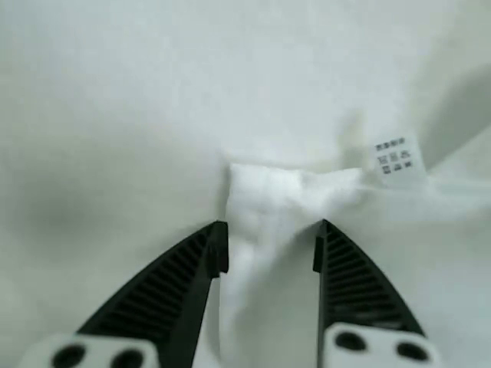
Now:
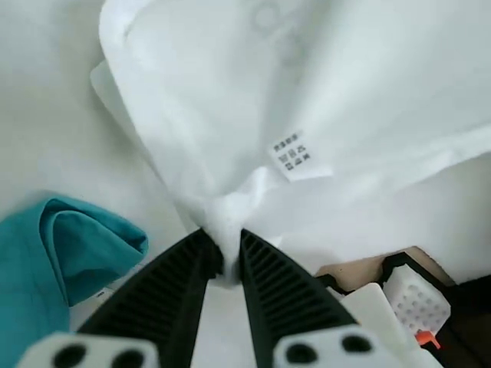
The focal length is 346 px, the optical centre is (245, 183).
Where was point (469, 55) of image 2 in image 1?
out of view
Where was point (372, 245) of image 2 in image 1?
out of view
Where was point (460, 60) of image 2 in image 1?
out of view
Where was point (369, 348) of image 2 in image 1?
on the gripper
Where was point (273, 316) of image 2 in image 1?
on the gripper
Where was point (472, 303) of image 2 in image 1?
out of view
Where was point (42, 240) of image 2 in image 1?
out of view
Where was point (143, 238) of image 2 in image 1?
out of view
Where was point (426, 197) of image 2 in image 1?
out of view
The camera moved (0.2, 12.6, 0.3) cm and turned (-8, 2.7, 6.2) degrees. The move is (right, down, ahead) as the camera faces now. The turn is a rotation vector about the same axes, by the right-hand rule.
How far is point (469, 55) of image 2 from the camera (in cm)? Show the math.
In image 1: out of view, so can't triangulate
Depth by eye ≈ 16.7 cm
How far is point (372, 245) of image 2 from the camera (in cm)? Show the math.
In image 1: out of view, so can't triangulate
Depth by eye ≈ 23.6 cm
